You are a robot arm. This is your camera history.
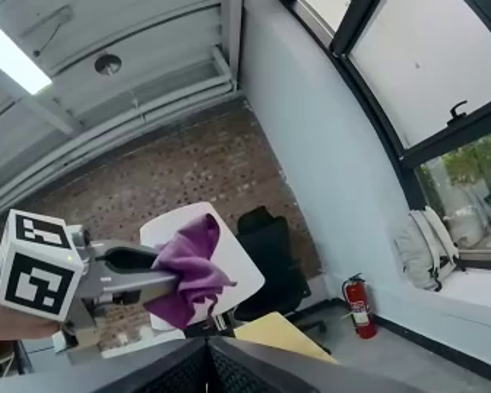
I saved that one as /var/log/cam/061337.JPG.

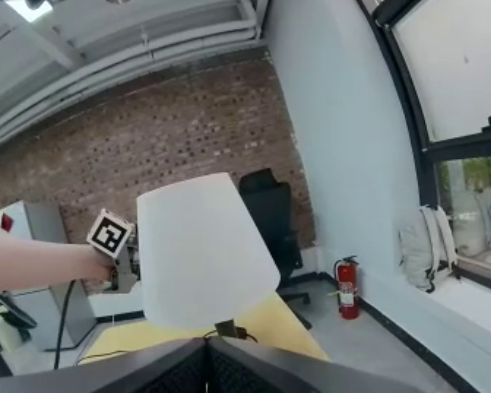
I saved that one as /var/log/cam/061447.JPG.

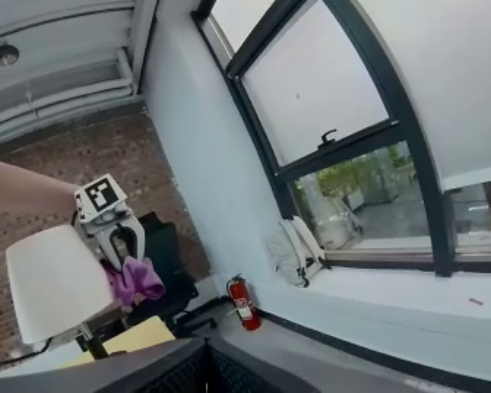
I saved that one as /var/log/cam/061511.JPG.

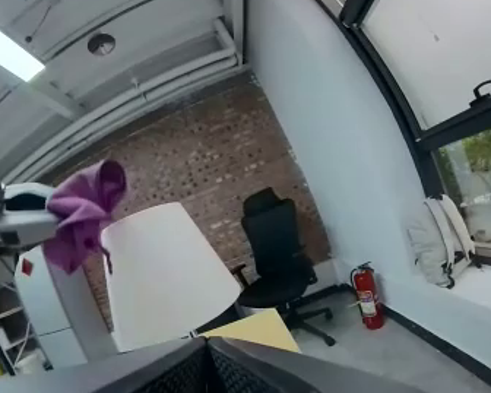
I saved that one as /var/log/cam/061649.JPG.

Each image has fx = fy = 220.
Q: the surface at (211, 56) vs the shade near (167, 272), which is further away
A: the surface at (211, 56)
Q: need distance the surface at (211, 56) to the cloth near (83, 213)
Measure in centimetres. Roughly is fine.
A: 216 centimeters
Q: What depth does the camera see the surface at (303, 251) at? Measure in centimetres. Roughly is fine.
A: 143 centimeters
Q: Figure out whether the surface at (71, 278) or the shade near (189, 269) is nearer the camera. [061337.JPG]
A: the surface at (71, 278)
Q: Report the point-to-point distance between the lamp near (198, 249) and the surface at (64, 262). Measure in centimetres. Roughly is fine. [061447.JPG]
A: 26 centimeters
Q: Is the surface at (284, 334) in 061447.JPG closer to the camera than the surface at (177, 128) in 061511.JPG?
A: yes
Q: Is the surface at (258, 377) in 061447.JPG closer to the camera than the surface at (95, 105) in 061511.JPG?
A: yes
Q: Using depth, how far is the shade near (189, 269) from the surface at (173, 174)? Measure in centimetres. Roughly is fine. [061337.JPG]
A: 218 centimeters
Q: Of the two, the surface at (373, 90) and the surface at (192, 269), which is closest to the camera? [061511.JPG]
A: the surface at (373, 90)
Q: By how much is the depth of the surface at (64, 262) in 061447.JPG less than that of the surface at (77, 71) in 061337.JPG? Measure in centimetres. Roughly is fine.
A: 125 centimeters
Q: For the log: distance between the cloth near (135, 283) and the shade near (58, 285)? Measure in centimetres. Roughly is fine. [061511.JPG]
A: 14 centimeters
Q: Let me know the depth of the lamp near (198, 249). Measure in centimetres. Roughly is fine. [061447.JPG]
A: 24 centimeters
